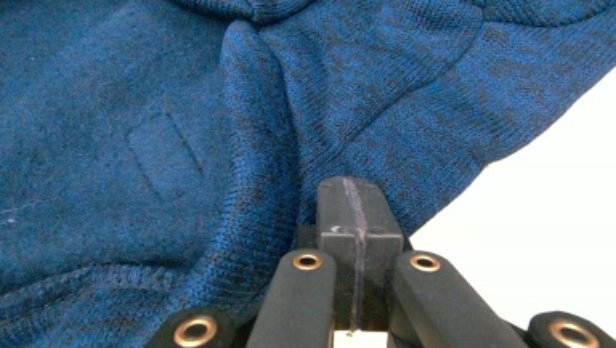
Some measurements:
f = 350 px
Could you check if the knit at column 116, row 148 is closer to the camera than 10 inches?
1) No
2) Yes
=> 2) Yes
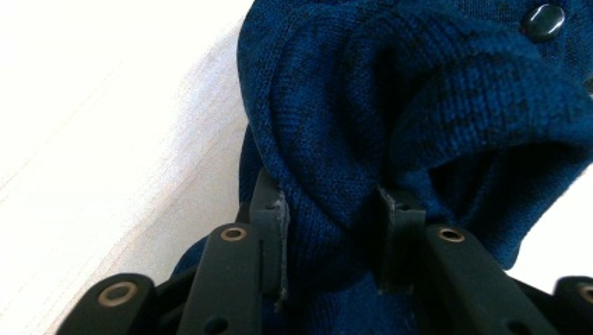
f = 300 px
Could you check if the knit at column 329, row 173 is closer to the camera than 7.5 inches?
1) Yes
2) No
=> 1) Yes
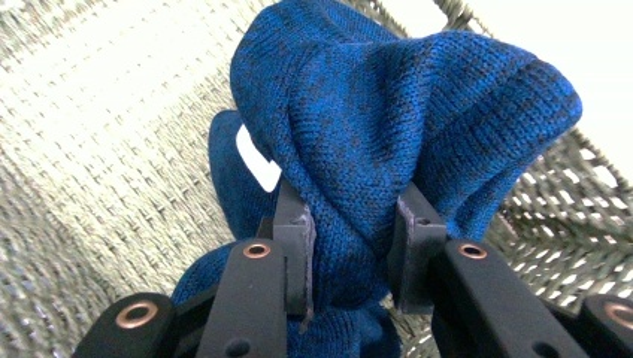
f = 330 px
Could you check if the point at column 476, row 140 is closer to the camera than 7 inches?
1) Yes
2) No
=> 1) Yes
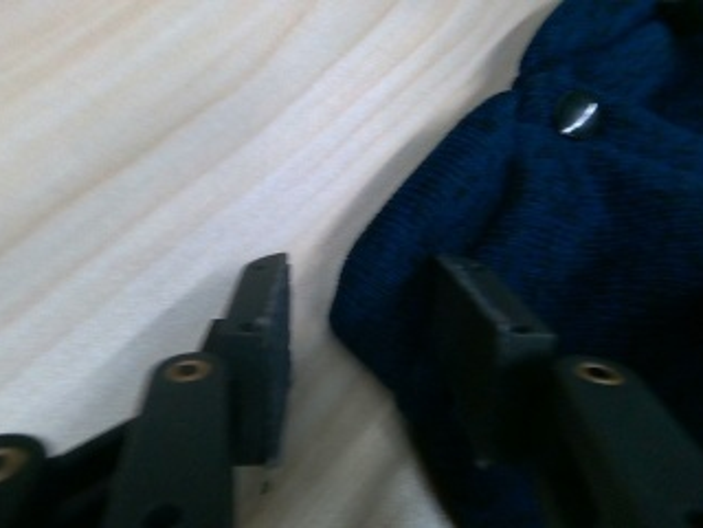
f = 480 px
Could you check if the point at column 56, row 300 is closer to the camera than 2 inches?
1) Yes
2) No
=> 2) No
